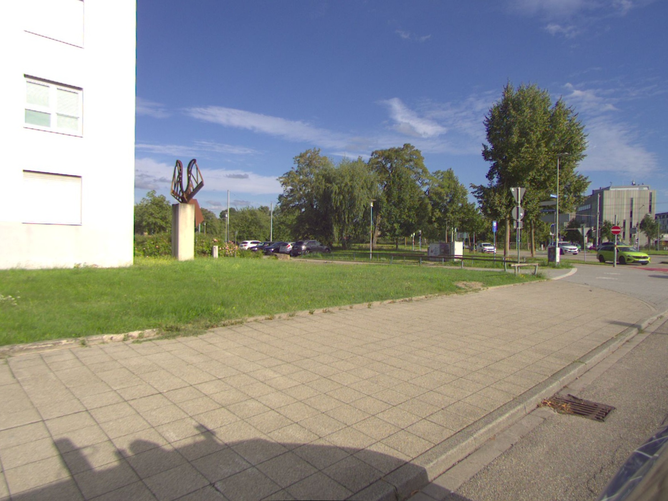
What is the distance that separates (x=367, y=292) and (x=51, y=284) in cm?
672

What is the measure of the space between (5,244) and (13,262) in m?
0.53

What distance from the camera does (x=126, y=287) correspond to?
8.66 m

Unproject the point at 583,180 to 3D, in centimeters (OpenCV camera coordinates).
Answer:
(2222, -606, 3806)

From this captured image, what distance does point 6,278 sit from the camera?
8897mm

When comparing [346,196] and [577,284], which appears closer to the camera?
[577,284]

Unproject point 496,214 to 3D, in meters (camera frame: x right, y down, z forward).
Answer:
(10.95, -2.35, 28.62)

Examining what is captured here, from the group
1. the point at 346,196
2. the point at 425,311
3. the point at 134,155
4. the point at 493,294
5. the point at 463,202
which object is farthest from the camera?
the point at 463,202

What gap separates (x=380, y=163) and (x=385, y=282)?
52.1 m

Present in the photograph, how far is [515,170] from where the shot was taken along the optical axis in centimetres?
2742

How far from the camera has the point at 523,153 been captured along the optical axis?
1064 inches

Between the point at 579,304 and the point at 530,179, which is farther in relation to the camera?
the point at 530,179

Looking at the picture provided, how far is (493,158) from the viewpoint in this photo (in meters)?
30.5

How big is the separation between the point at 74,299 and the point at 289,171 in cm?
4993

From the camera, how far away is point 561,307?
952 centimetres

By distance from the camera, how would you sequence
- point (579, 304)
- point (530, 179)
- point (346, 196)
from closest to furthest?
point (579, 304) < point (530, 179) < point (346, 196)

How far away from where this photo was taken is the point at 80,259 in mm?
12777

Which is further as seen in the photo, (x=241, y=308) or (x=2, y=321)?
(x=241, y=308)

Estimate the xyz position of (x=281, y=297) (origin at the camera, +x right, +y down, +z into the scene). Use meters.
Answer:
(-1.07, 0.93, 8.41)

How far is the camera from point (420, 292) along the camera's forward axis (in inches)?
403

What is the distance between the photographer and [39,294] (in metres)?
7.19

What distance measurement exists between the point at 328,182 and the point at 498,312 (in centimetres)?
4025

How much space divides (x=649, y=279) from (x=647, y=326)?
12.2 meters
